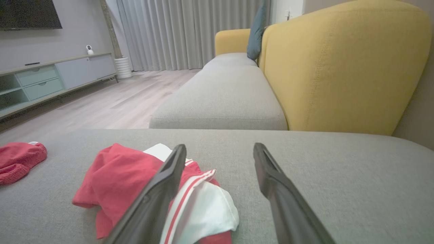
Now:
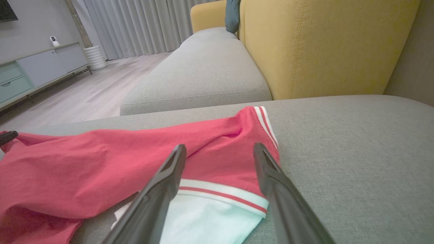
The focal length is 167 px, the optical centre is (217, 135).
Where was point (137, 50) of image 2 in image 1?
[161, 65]
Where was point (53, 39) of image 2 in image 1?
[89, 48]
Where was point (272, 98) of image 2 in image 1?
[288, 127]
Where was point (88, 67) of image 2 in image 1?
[115, 75]
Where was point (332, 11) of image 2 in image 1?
[348, 61]
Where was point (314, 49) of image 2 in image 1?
[330, 90]
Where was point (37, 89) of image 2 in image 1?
[68, 91]
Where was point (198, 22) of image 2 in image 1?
[221, 46]
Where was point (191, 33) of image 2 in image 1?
[213, 55]
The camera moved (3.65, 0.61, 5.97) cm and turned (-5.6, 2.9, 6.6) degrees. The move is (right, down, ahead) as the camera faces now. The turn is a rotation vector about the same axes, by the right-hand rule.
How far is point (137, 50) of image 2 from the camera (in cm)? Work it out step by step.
Match in image 1: (161, 65)
Lens distortion: small
Corrected for the turn = (161, 65) rotated by (5.6, -2.9, -6.6) degrees = (139, 51)
Parallax in x = 139 − 137 = 2 px, too small to triangulate
Depth ≈ 346.0 cm
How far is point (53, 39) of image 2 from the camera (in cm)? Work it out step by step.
Match in image 1: (89, 48)
Lens distortion: too large to triangulate
Depth ≈ 231.0 cm
